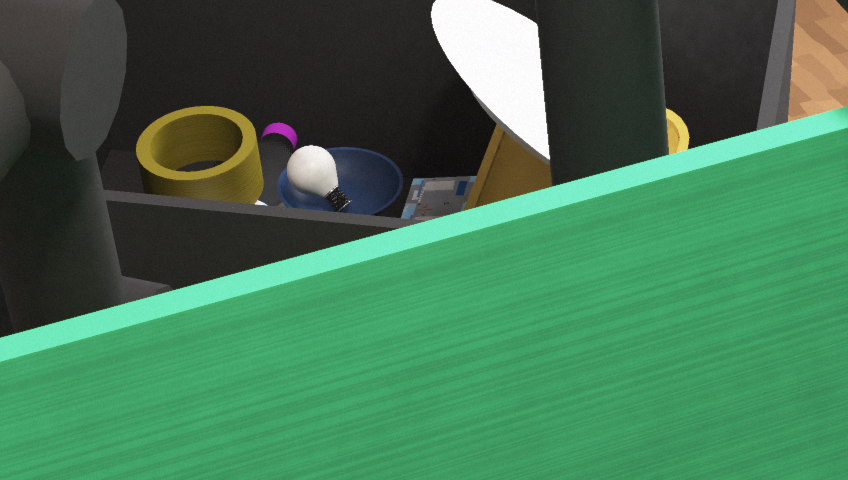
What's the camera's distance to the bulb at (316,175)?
About 2.6 metres.

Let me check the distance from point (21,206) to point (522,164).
About 0.6 metres.

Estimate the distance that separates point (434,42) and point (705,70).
About 0.2 metres.

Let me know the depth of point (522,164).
About 2.7 metres.

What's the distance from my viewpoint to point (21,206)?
About 2.2 metres.

